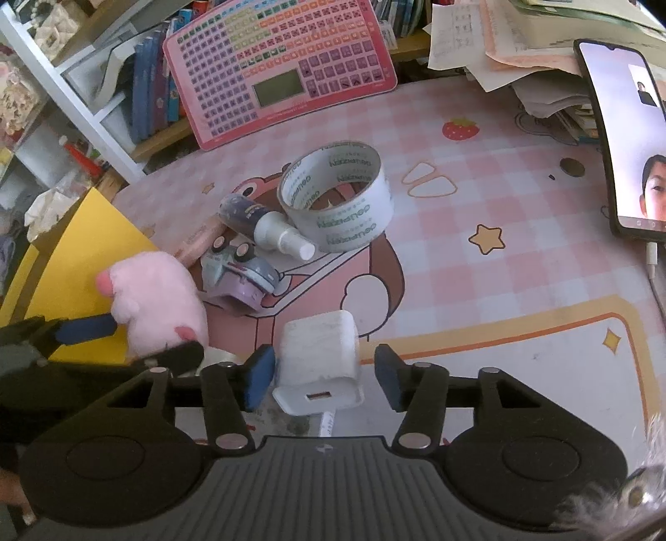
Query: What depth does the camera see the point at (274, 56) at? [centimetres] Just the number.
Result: 34.2
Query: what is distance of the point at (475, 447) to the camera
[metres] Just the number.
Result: 0.050
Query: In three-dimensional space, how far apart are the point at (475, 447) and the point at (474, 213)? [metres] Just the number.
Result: 0.193
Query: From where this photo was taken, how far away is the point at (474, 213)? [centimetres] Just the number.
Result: 20.6
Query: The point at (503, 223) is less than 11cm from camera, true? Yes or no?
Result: No
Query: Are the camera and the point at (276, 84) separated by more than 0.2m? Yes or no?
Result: Yes
